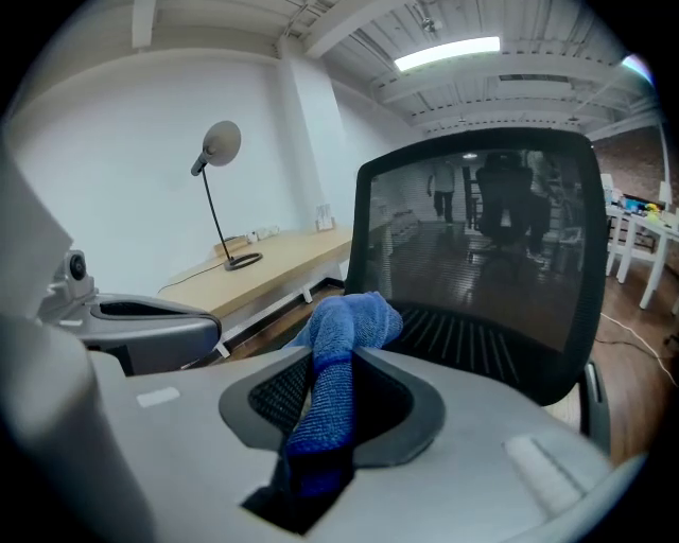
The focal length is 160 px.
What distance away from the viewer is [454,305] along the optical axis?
0.24 meters

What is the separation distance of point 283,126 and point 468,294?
1862 mm

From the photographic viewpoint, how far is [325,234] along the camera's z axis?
702 millimetres

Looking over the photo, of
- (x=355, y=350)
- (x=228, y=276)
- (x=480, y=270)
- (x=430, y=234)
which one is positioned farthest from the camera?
(x=228, y=276)

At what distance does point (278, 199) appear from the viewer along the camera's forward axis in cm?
132.4

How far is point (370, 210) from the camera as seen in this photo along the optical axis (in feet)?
1.16

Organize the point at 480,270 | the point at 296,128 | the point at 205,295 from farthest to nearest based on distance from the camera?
the point at 296,128, the point at 205,295, the point at 480,270

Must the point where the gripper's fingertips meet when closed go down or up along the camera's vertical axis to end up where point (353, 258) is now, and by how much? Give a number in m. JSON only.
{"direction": "up", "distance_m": 0.074}

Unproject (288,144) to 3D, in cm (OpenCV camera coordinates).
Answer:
(-46.5, -117.2, 128.3)

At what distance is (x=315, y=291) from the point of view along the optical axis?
1.73 metres

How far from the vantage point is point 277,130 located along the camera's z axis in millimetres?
1179

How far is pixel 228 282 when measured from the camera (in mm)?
394

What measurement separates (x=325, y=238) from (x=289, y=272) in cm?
29.5

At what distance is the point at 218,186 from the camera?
96.1 centimetres

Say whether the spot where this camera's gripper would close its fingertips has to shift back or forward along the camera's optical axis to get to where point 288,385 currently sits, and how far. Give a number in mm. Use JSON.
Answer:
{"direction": "back", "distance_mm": 37}

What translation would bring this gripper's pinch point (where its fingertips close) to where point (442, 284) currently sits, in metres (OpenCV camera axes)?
(0.197, -0.021, 0.148)

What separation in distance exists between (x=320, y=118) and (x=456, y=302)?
179.7 cm

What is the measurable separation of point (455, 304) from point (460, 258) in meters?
0.08

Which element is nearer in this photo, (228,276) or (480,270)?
(480,270)

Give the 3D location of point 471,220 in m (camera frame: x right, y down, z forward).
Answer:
(0.220, -0.077, 0.211)

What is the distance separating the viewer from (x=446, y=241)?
24.5 centimetres

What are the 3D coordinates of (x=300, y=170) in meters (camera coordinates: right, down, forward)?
(-0.337, -0.912, 1.357)

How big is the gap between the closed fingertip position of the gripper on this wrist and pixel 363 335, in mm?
26

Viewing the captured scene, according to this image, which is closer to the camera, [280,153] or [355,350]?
[355,350]

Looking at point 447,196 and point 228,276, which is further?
point 228,276

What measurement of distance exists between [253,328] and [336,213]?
1302mm

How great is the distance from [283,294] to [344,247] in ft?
0.77
